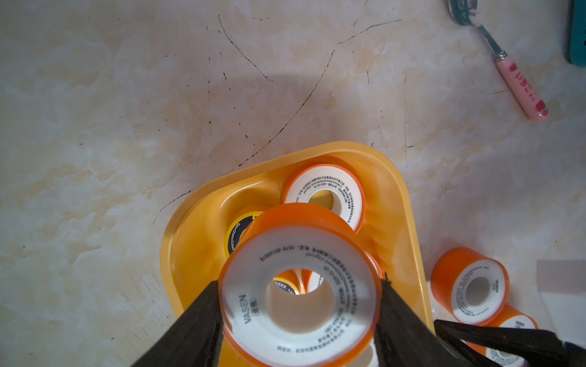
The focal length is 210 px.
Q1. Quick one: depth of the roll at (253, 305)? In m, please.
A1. about 0.087 m

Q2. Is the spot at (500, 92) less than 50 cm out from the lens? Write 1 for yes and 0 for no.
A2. 1

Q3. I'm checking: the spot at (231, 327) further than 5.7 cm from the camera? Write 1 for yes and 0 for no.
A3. 1

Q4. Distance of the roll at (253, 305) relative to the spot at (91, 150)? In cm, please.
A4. about 17.7 cm

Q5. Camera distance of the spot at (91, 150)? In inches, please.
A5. about 6.4 in

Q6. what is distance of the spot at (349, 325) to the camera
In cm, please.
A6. about 9.0 cm

